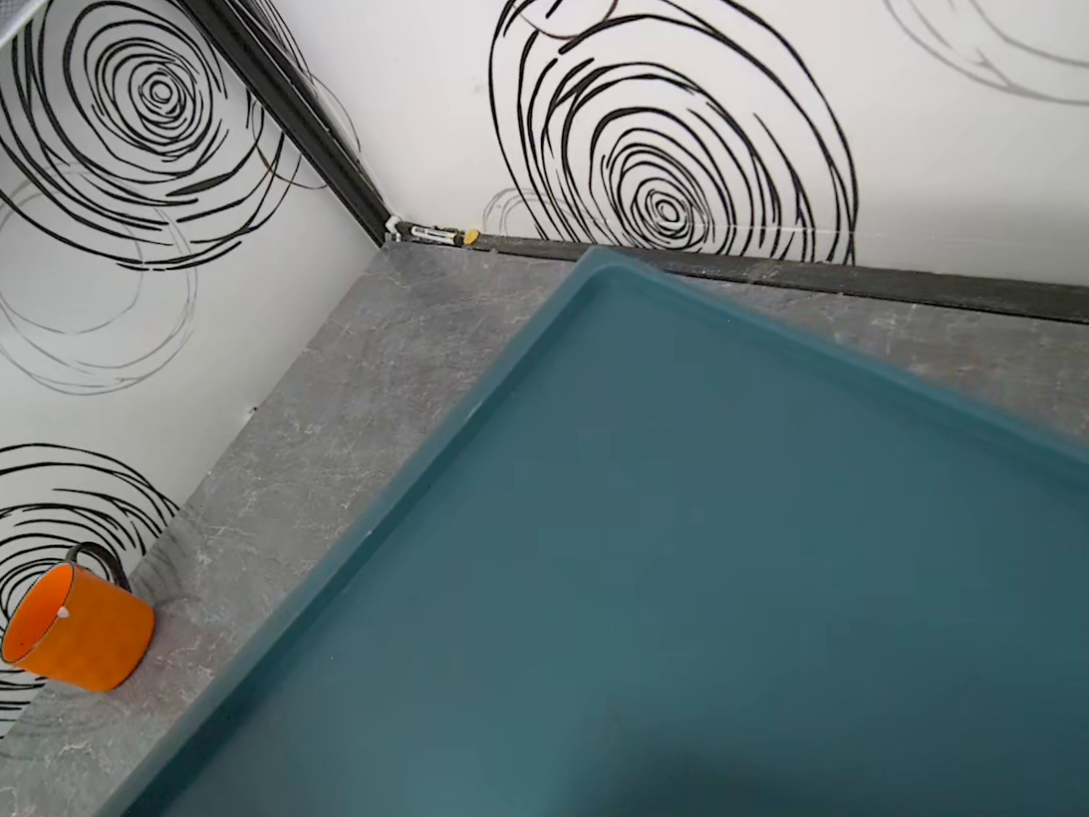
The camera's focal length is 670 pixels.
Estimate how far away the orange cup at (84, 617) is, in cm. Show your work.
Actual size ≈ 11.4 cm
Edge pixels: (27, 591), (146, 647)
Apparent size = √((146 - 27)² + (647 - 591)²) = 132 px
Distance = focal length × actual size / apparent size = 670 × 11.4 / 132 = 57.9 cm
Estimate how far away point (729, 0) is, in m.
0.37
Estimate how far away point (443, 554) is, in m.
0.15
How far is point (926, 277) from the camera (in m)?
0.41
